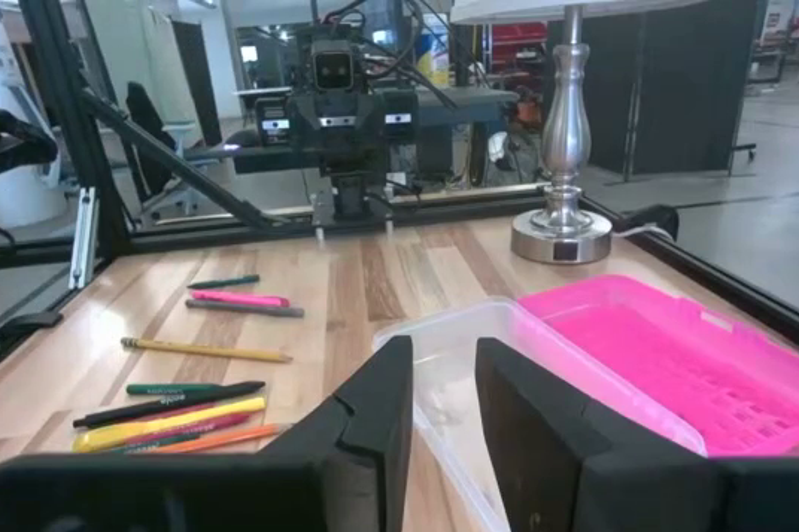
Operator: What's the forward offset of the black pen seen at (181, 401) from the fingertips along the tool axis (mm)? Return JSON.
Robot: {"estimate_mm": 228}
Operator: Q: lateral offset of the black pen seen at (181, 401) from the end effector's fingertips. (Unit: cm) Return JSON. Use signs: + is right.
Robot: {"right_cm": -18.6}
